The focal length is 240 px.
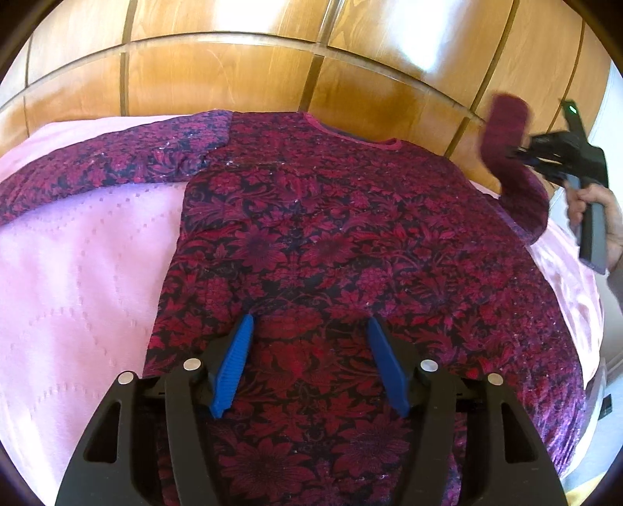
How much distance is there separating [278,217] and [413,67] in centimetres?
44.4

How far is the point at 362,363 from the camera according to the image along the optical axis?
0.347 feet

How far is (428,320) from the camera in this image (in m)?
0.13

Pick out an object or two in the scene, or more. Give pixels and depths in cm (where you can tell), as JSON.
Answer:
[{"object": "glossy wooden headboard", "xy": [272, 58], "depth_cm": 32.0}, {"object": "raised sleeve", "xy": [505, 132]}, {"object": "pink bedspread", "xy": [78, 273]}]

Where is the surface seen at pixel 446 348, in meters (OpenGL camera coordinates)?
(0.077, -0.052, -0.115)

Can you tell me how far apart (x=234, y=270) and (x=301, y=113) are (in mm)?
281

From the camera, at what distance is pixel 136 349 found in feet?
0.30

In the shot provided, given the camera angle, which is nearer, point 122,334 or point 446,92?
point 122,334

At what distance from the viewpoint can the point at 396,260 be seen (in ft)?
0.50

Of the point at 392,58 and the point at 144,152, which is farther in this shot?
the point at 392,58

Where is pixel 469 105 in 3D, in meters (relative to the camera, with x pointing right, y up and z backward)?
(0.363, 0.347, -0.380)

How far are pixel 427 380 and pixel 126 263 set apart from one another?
16.5 centimetres

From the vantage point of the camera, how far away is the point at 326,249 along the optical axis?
15.0 centimetres

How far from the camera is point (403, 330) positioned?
123mm

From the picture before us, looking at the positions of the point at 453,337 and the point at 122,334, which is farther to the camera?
the point at 453,337

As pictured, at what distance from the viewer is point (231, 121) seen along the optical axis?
248mm

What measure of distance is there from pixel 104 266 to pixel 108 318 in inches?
1.48

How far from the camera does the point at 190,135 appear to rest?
0.635ft
